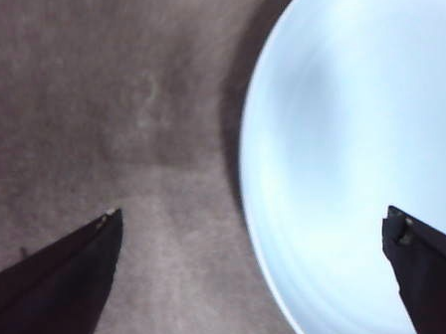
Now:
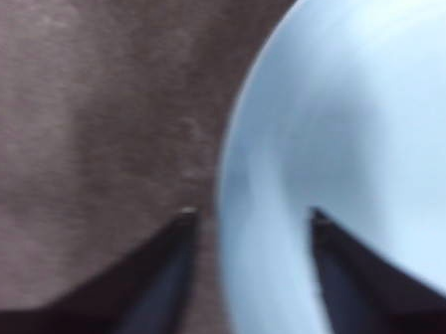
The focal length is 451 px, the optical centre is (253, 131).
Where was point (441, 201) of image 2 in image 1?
[349, 171]
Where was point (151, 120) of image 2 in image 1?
[115, 68]
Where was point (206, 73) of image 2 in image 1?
[171, 34]
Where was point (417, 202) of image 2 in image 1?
[332, 170]
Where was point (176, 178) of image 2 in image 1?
[132, 125]
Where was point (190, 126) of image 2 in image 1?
[151, 80]
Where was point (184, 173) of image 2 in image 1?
[140, 121]
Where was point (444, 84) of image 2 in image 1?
[362, 80]
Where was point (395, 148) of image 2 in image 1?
[321, 125]
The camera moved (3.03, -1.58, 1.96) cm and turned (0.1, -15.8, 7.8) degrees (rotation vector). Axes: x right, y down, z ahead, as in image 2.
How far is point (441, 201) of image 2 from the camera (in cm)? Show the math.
In image 1: (349, 171)
Lens distortion: small
Without the rotation = (349, 171) rotated by (-0.1, 15.8, -7.8) degrees = (496, 152)
Parallax in x = 496 - 441 = 55 px
Pixels from centre = 496 - 253 = 243 px
Depth = (focal length * move right - pixels from centre * move ahead) / parallax = (451 * 3.03 - 243 * 1.96) / 55 = (1366.53 - 476.28) / 55 = 890.25 / 55 = 16.2 cm
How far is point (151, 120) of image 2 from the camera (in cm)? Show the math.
In image 1: (115, 68)
Lens distortion: small
Without the rotation = (115, 68) rotated by (-0.1, 15.8, -7.8) degrees = (236, 82)
Parallax in x = 236 - 151 = 85 px
Pixels from centre = 236 - 253 = -17 px
Depth = (focal length * move right - pixels from centre * move ahead) / parallax = (451 * 3.03 - (-17) * 1.96) / 85 = (1366.53 - (-33.32)) / 85 = 1399.85 / 85 = 16.5 cm
